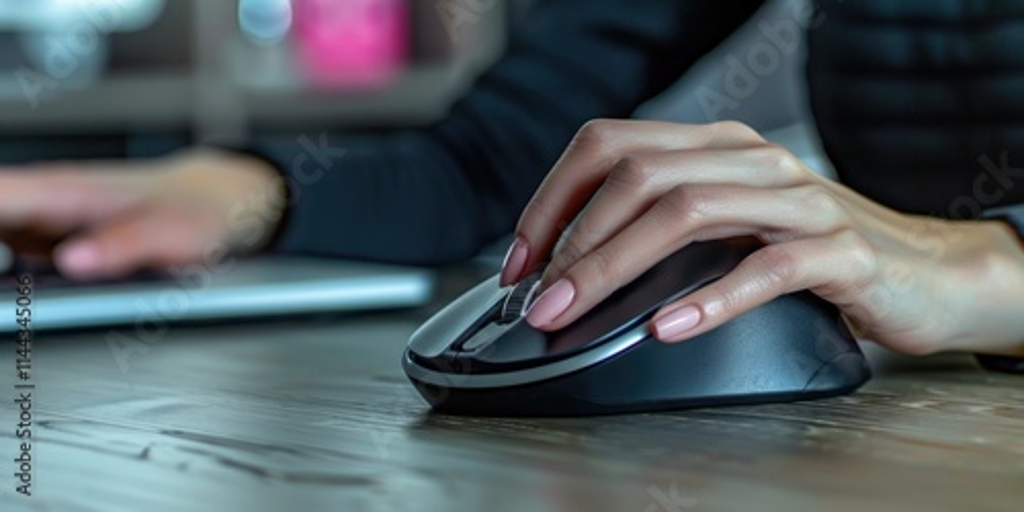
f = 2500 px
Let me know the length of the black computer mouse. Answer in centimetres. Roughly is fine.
approximately 12 cm
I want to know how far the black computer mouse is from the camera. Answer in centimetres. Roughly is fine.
approximately 63 cm
